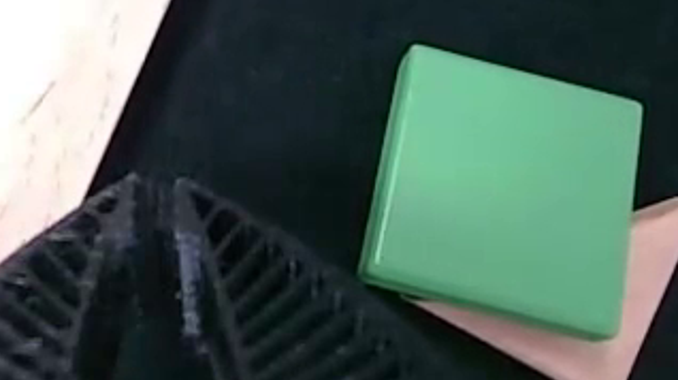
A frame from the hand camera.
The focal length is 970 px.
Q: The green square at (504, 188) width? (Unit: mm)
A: approximately 36 millimetres
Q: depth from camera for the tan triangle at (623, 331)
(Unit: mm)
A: approximately 143 millimetres
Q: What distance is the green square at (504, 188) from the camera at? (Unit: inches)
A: approximately 5.3 inches
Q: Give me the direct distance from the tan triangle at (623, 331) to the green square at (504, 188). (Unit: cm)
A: approximately 3.0 centimetres
